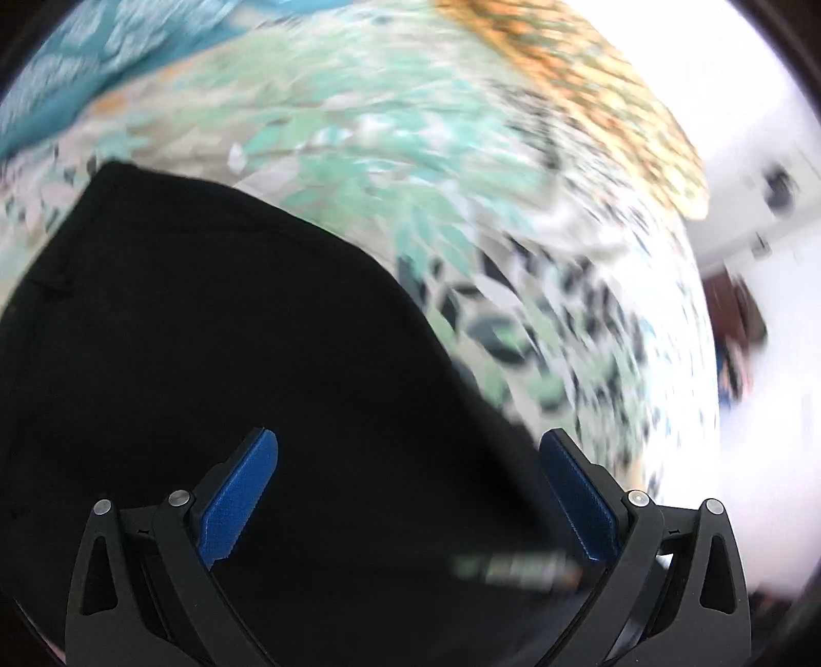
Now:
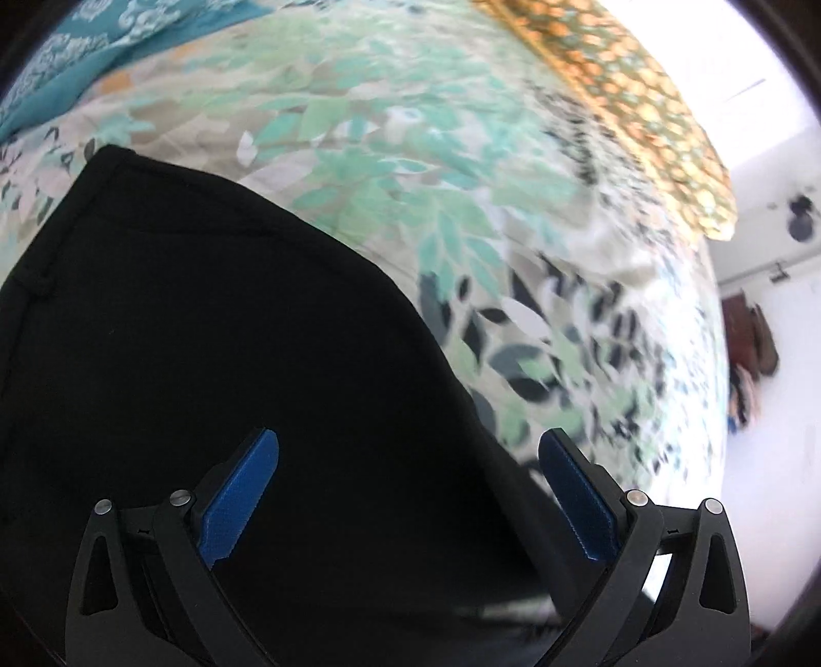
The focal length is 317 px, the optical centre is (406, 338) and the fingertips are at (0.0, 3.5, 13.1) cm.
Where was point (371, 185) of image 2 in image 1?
[349, 184]
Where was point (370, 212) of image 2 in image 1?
[348, 207]
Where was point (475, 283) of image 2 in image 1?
[447, 263]
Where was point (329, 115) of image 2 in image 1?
[308, 125]
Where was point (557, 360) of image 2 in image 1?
[532, 330]
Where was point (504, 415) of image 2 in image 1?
[484, 379]
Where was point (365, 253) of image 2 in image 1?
[349, 240]
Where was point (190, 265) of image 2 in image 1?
[195, 258]
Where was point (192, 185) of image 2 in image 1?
[191, 191]
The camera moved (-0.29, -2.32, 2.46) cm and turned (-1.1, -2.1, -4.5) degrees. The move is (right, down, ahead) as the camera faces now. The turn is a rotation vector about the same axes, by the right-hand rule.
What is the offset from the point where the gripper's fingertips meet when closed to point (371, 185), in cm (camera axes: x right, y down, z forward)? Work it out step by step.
In image 1: (349, 184)
Lens distortion: too large to triangulate
Estimated depth ≈ 21.3 cm
Right of the camera ≈ -2.5 cm
Down from the camera ≈ -11.3 cm
From the fingertips = (right, down, depth) - fingertips = (-2.5, -11.3, 21.3) - (0.0, 3.5, 13.1) = (-2.5, -14.8, 8.2) cm
Between the fingers? no
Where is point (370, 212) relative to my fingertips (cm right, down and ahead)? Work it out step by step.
In image 1: (348, 207)
Lens distortion: too large to triangulate
Estimated depth ≈ 20.8 cm
Right of the camera ≈ -2.5 cm
Down from the camera ≈ -8.8 cm
From the fingertips = (right, down, depth) - fingertips = (-2.5, -8.8, 20.8) - (0.0, 3.5, 13.1) = (-2.5, -12.3, 7.7) cm
Between the fingers? no
